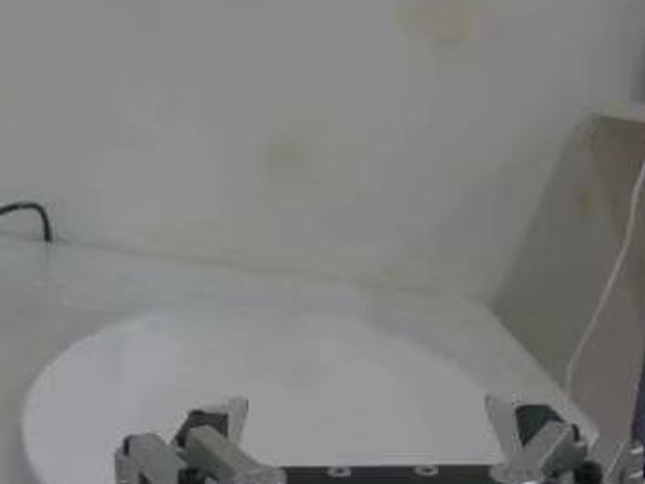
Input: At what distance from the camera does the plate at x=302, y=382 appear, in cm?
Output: 46.8 cm
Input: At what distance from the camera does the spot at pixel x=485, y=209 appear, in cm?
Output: 74.0 cm
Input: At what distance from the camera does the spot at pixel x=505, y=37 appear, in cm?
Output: 68.9 cm
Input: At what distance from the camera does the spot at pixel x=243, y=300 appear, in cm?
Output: 62.6 cm
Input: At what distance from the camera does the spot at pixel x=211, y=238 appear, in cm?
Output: 72.5 cm
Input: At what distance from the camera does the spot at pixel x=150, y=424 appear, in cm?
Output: 38.4 cm
